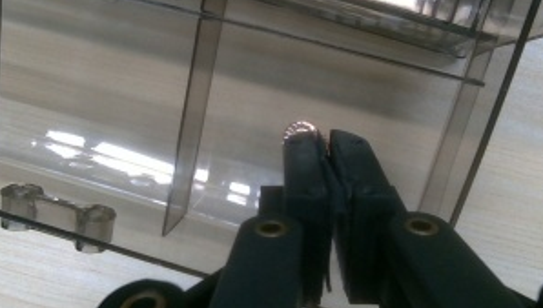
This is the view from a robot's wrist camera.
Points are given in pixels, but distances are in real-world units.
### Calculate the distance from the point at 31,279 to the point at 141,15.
About 126 mm

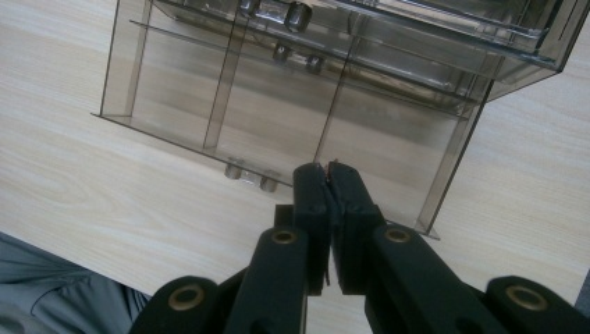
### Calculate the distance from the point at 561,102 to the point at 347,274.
About 214 mm

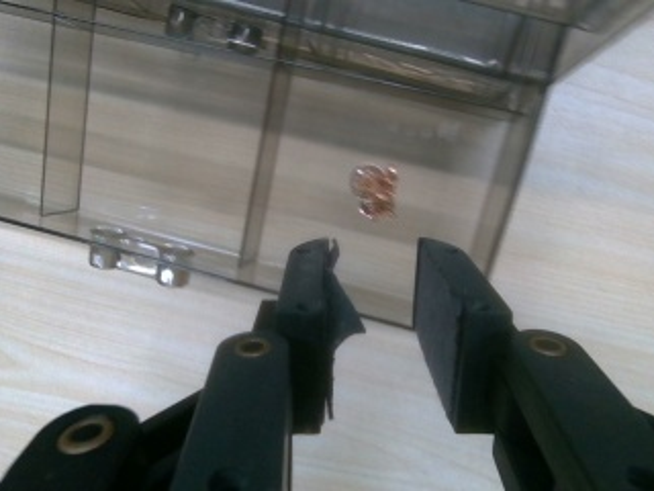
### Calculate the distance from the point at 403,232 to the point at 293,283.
About 104 mm

